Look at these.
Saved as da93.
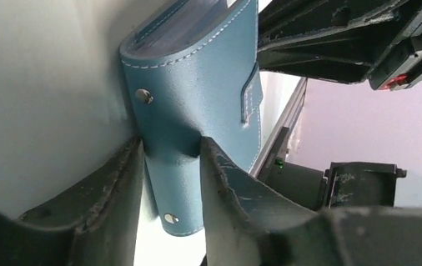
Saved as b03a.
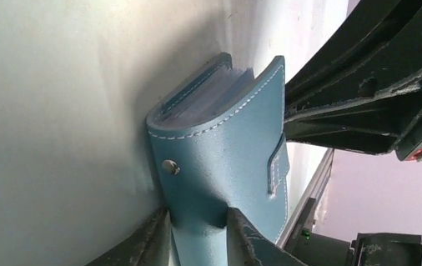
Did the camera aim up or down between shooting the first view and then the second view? up
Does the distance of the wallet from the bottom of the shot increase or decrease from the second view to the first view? increase
